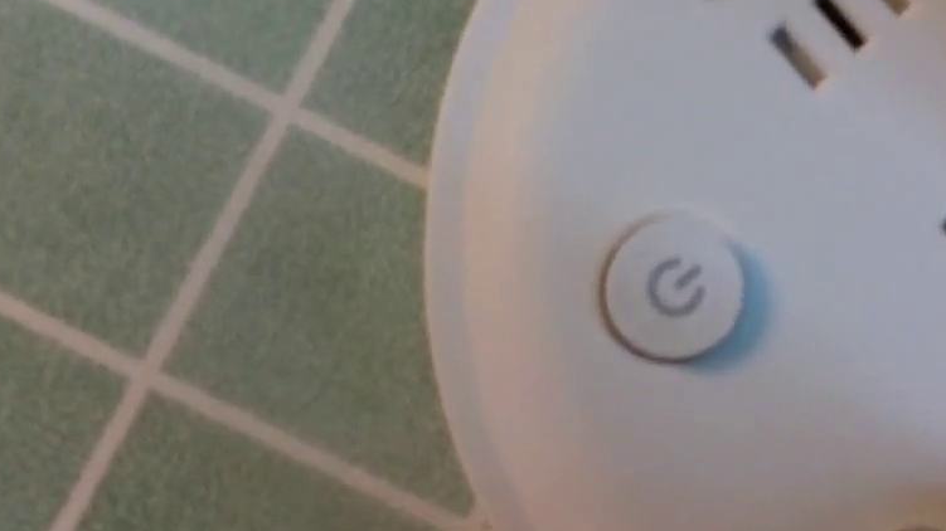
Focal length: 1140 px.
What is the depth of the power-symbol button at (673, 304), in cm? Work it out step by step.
Physical size ~ 1.6 cm
Edges: (673, 215), (673, 361)
Apparent size = 361 - 215 = 146 px
Distance = focal length * physical size / apparent size = 1140 * 1.6 / 146 = 12.5 cm
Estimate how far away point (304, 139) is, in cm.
15.2
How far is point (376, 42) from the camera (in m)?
0.153
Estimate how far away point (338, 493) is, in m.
0.149
